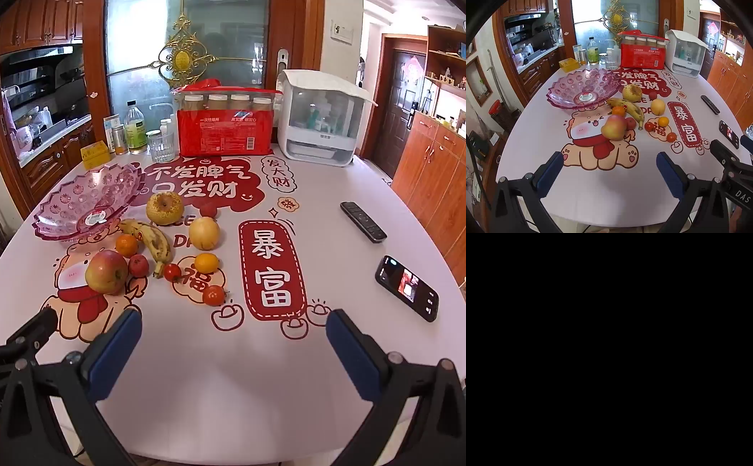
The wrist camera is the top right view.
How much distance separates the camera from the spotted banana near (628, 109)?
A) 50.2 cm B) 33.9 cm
B
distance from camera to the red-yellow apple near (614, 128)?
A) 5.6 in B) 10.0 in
B
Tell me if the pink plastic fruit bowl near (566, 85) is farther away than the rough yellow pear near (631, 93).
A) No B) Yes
B
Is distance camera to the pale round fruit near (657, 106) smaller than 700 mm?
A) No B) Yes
B
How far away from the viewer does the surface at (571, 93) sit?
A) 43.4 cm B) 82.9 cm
A
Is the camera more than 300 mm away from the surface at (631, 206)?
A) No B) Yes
A
